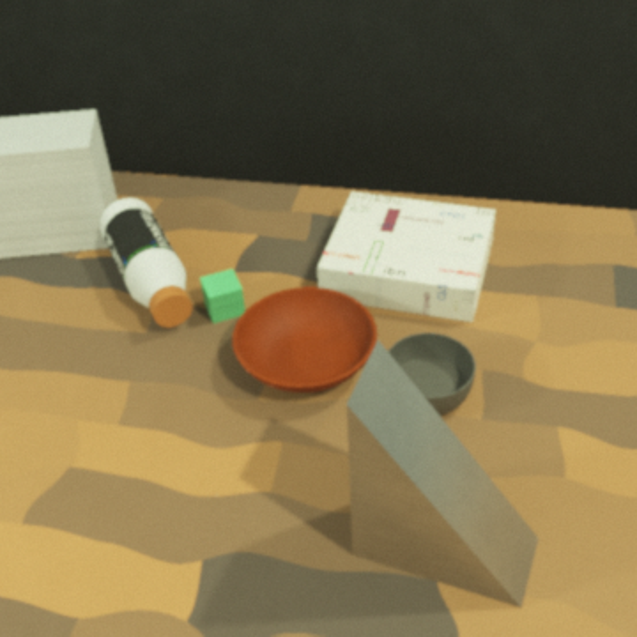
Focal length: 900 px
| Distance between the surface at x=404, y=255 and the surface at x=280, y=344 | 11.9 cm |
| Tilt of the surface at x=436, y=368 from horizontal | 1 deg |
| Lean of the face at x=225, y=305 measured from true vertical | 0 deg |
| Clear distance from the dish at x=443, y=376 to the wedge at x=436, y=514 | 6.3 cm |
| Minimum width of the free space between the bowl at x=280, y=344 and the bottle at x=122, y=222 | 4.4 cm |
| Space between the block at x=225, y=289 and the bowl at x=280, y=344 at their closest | 2.0 cm |
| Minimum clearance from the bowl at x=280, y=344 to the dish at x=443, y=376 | 1.0 cm |
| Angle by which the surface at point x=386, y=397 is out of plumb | 37 deg |
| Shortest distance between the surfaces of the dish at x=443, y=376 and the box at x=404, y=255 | 4.7 cm |
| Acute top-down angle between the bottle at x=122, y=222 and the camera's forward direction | 22 deg |
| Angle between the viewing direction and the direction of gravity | 48 deg |
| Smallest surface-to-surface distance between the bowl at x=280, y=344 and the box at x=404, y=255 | 1.7 cm |
